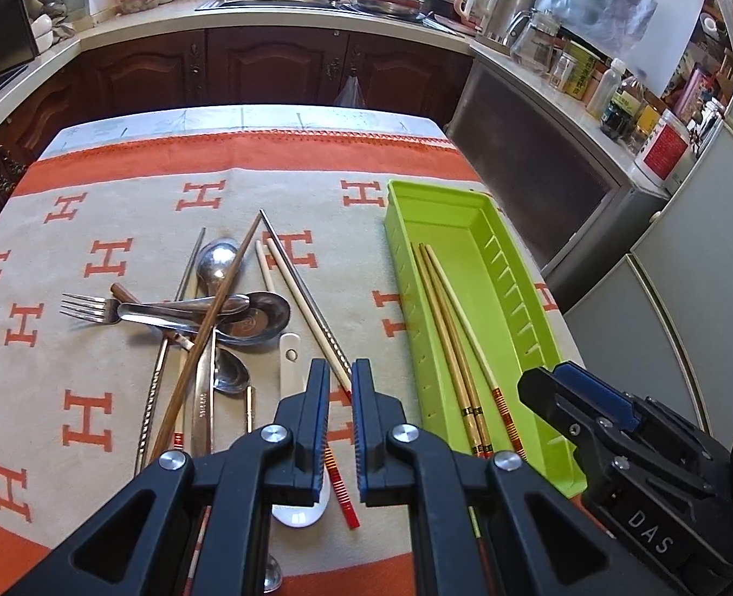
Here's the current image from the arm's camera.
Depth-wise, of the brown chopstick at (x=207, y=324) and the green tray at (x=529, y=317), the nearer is the brown chopstick.
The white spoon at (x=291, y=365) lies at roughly 8 inches from the camera.
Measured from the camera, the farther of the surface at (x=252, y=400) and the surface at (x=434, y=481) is the surface at (x=252, y=400).
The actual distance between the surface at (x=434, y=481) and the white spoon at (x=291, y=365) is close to 6 inches.
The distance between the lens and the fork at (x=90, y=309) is 8 inches.
